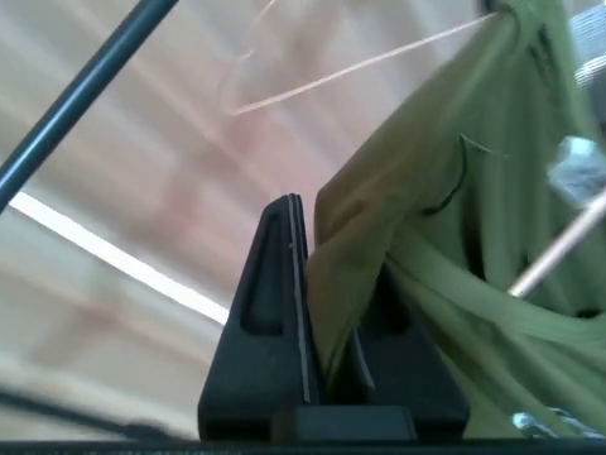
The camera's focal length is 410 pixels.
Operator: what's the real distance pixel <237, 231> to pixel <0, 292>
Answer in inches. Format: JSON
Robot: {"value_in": 15.5}
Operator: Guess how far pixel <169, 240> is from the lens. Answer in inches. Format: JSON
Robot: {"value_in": 27.8}
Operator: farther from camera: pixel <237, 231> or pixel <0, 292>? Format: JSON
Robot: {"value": "pixel <237, 231>"}
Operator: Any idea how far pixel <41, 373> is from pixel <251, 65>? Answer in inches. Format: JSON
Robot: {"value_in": 24.5}
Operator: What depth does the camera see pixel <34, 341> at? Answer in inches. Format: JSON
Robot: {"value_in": 25.0}
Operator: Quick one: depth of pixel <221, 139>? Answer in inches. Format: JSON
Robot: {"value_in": 27.4}
